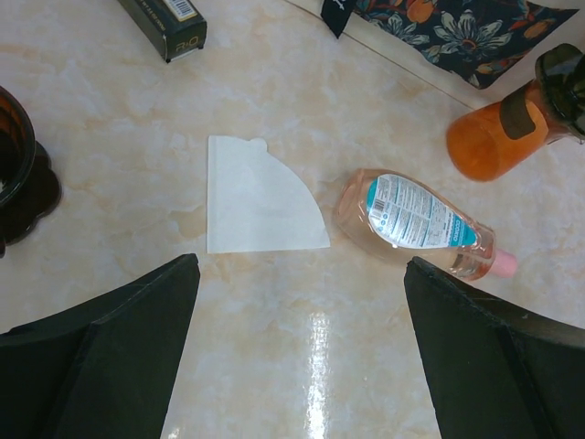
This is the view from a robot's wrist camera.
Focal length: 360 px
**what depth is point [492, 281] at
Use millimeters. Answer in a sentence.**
I'd say 416 mm.

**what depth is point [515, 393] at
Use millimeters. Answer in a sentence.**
I'd say 72 mm.

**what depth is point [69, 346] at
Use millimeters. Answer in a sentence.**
I'd say 68 mm.

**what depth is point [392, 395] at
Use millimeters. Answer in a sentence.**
I'd say 343 mm.

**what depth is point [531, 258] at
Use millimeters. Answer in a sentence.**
I'd say 445 mm.

